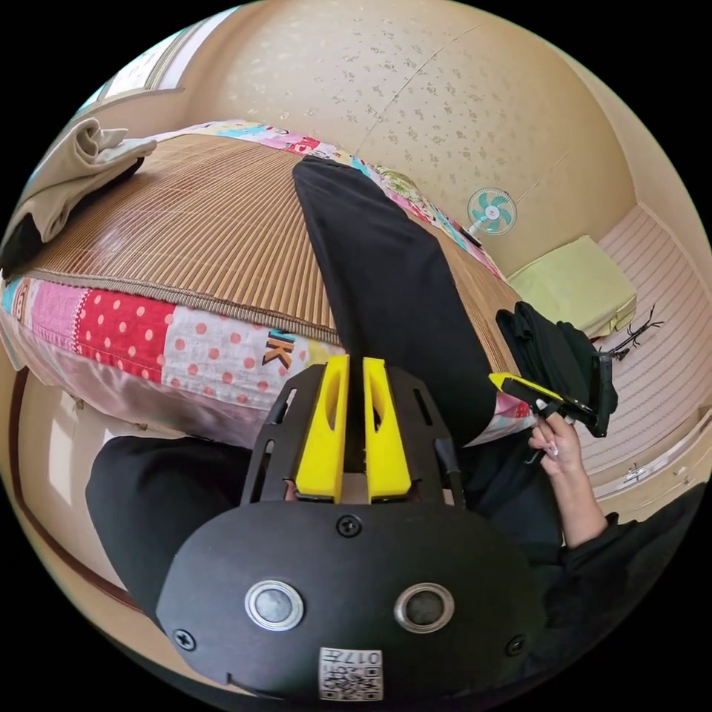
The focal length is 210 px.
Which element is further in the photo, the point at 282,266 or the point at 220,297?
the point at 282,266

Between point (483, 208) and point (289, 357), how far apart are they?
1.786 m

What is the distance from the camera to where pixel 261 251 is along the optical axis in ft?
0.687

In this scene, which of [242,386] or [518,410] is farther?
[518,410]

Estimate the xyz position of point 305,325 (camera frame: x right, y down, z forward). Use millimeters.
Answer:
(-51, -36, 193)

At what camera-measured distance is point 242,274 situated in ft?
0.592

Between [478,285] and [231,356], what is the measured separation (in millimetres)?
810

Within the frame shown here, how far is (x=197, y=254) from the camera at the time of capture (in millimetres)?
161

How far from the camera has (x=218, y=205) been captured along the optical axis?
0.213 metres

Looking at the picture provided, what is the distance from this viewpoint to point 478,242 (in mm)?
1322

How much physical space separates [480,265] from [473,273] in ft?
0.986

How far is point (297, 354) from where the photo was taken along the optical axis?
0.183 m

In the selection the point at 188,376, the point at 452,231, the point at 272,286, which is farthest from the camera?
the point at 452,231

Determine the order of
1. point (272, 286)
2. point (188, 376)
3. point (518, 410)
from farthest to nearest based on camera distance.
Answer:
1. point (518, 410)
2. point (272, 286)
3. point (188, 376)

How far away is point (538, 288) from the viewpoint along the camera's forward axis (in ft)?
5.454

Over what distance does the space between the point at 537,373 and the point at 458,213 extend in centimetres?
165.0

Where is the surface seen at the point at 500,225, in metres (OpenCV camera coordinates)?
(1.054, -1.045, 1.155)

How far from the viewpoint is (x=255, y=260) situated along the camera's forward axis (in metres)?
0.198

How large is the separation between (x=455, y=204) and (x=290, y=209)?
5.691 ft

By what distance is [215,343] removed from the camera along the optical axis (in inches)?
5.86

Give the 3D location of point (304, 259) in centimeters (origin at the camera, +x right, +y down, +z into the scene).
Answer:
(-7.1, -13.2, 24.1)

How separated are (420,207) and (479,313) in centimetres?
91.1
